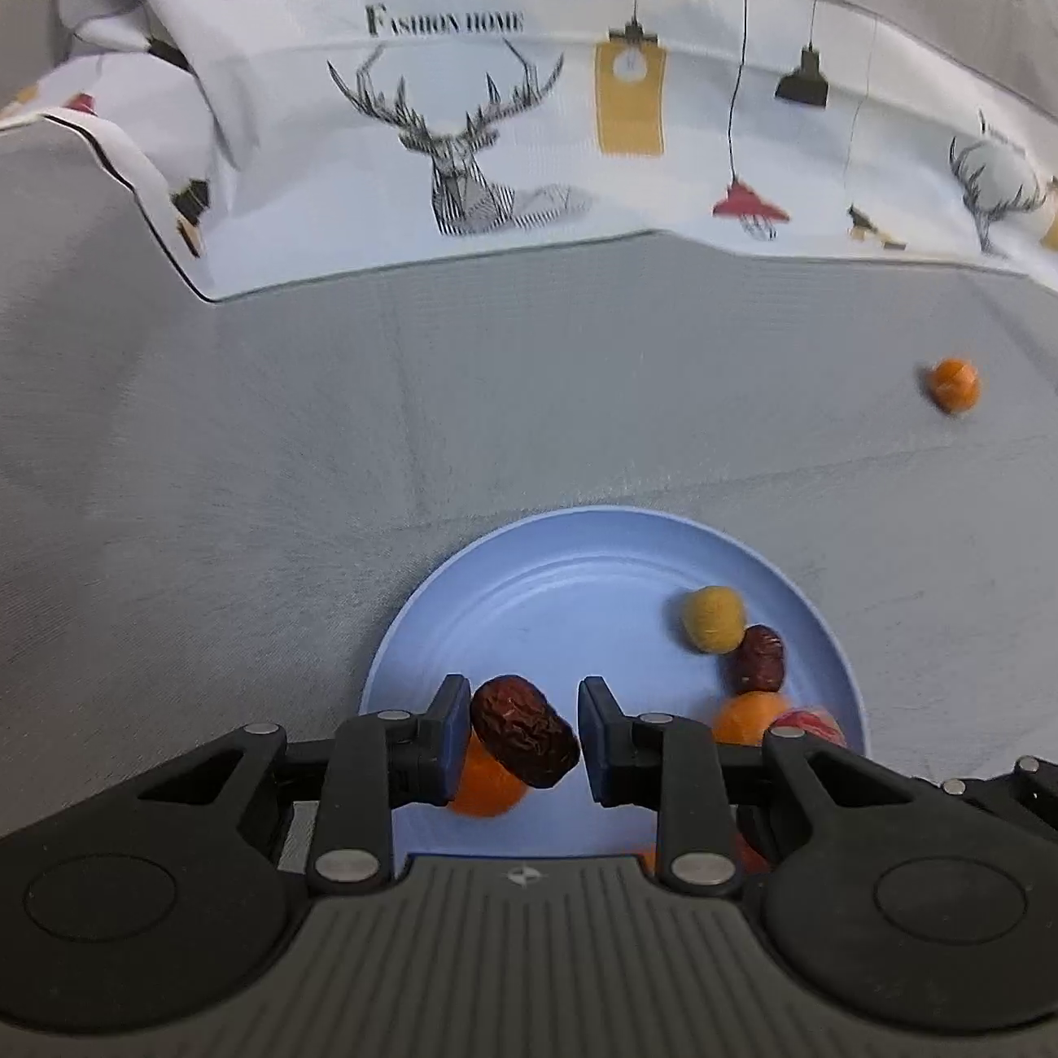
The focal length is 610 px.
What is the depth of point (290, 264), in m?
0.365
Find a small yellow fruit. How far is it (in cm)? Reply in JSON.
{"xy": [711, 611], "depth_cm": 23.6}
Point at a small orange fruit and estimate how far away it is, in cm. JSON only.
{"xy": [955, 383], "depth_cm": 34.0}
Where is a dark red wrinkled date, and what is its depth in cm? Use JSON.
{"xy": [517, 725], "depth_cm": 12.9}
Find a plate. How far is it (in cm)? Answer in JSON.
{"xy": [562, 596], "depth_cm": 24.9}
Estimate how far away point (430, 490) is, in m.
0.281
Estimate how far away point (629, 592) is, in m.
0.252
